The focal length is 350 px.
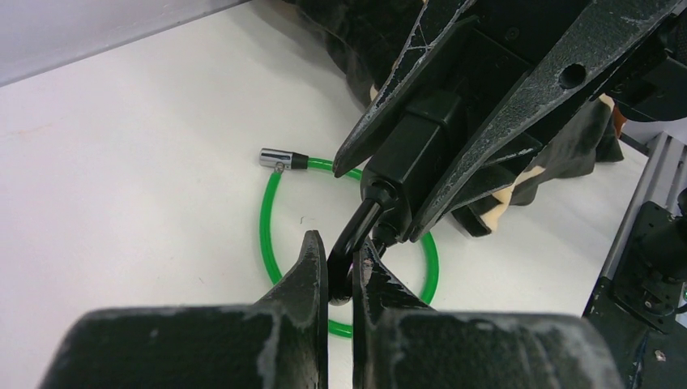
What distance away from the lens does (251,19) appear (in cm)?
60.2

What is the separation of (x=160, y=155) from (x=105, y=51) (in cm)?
22.7

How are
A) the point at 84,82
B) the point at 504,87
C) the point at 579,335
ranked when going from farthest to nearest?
the point at 84,82
the point at 504,87
the point at 579,335

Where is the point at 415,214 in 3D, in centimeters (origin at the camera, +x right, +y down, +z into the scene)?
(2.5, 0.7, 13.4)

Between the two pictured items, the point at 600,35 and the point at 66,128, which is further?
the point at 66,128

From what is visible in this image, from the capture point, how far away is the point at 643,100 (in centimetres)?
20.9

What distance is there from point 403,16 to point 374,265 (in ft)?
1.24

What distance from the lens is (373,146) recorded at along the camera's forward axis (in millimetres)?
151

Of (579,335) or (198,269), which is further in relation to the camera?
(198,269)

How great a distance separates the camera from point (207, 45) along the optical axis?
1.783 feet

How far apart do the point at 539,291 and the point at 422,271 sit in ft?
0.47

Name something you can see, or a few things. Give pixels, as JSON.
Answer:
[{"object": "green cable", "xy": [276, 158]}]

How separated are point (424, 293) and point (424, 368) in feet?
1.18

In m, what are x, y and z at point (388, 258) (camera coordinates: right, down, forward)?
(0.044, 0.071, 0.393)

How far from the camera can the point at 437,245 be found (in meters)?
0.41

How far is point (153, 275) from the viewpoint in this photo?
33.8cm

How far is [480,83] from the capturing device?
0.16 meters

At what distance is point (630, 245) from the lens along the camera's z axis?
45.1 centimetres
